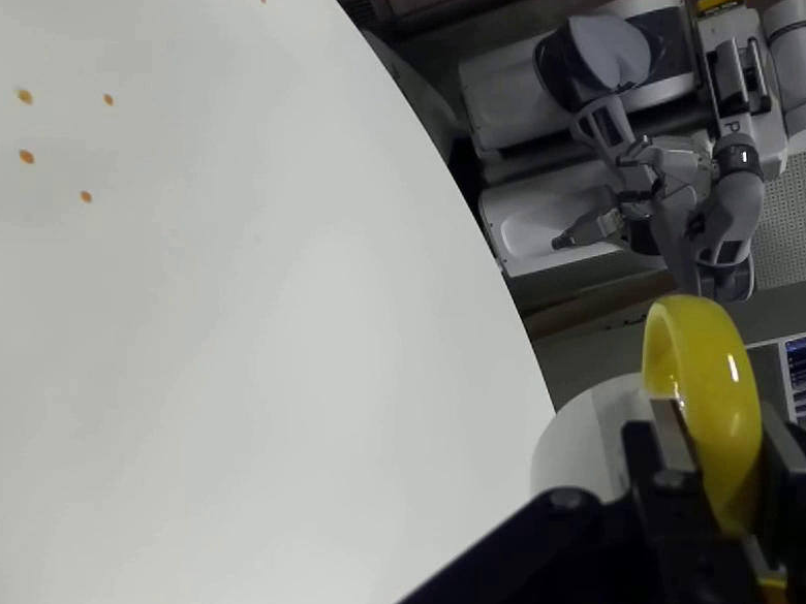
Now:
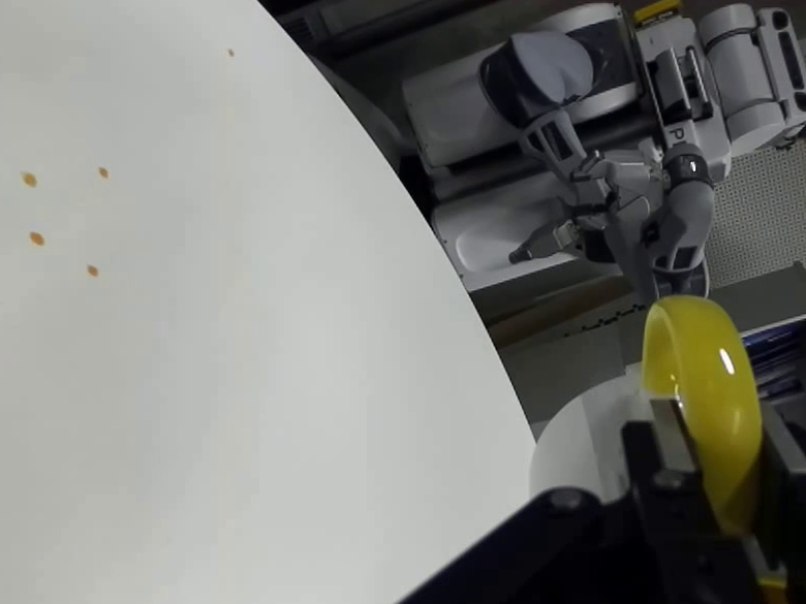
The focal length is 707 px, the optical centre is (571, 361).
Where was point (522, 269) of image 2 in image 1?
[565, 257]
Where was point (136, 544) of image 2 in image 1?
[108, 481]
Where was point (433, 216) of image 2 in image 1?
[479, 199]
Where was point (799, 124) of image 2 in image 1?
out of view
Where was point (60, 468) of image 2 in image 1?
[29, 394]
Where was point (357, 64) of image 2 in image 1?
[417, 45]
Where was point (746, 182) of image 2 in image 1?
[803, 182]
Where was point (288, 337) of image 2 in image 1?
[299, 290]
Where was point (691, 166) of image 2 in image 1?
[742, 157]
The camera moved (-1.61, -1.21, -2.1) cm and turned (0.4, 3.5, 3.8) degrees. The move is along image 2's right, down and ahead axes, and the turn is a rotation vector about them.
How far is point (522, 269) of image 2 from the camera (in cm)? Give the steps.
Match in image 1: (565, 257)
Lens distortion: small
Without the rotation = (565, 257) rotated by (-0.4, -3.5, -3.8) degrees = (515, 264)
Disparity in x = 515 - 522 = -7 px, too small to triangulate
Estimated depth ~ 187.9 cm
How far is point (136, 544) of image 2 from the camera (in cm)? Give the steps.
Match in image 1: (108, 481)
Lens distortion: small
Without the rotation = (108, 481) rotated by (-0.4, -3.5, -3.8) degrees = (53, 525)
Disparity in x = 53 - 136 = -83 px
Pixels from centre = 53 - 571 = -518 px
Depth = (focal length * move right - pixels from centre * move ahead) / disparity = (707 * (-1.61) - (-518) * (-2.1)) / (-83) = (-1138.27 - 1087.8) / (-83) = -2226.07 / (-83) = 26.8 cm
